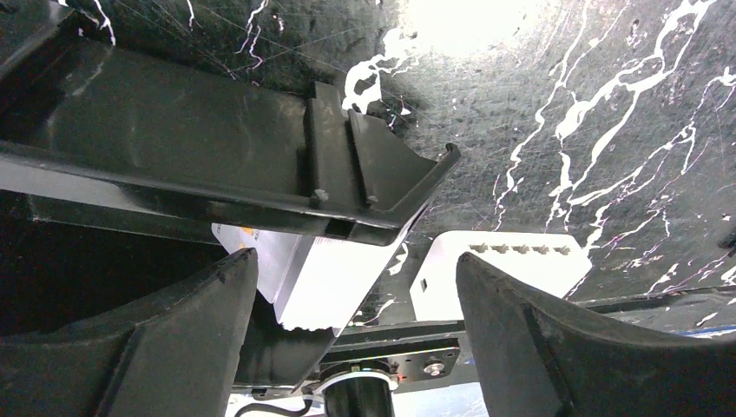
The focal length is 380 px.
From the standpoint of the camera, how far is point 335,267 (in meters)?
0.134

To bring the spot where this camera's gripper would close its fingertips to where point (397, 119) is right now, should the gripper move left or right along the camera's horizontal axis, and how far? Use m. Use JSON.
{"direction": "right", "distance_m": 0.019}

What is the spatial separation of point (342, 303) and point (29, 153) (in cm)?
11.0

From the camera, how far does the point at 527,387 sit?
0.086 metres

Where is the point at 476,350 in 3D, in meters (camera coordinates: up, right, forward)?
(-0.045, 0.038, 0.123)

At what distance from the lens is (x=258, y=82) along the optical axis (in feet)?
0.489

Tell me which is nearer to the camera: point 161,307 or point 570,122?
point 161,307

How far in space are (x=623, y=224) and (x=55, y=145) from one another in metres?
0.298

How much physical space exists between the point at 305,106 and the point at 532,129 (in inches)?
4.43

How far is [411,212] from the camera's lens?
0.347ft

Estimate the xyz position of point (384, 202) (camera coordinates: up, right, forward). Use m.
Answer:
(0.003, 0.006, 0.107)

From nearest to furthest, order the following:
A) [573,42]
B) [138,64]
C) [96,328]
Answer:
[96,328]
[138,64]
[573,42]

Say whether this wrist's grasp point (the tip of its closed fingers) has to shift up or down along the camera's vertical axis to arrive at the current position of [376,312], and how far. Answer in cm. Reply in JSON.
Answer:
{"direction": "down", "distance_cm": 5.9}

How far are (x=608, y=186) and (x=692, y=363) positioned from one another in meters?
0.207

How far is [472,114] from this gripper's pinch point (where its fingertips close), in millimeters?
86

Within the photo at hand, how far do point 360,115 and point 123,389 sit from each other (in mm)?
112

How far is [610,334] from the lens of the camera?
65 mm

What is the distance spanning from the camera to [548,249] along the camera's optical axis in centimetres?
23.7

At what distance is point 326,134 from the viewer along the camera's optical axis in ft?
0.405

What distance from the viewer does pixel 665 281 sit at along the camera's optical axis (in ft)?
1.034

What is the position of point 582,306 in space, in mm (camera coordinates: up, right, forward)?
(-83, 196, 329)

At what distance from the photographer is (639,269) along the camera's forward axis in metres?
0.295

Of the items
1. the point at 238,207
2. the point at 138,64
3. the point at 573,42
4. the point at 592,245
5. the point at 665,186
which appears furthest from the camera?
the point at 592,245

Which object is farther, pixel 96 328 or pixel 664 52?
pixel 664 52

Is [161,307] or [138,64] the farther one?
[138,64]

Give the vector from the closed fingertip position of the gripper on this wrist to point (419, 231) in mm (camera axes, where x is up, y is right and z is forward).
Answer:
(6, 38, 78)

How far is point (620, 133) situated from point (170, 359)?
0.220 meters
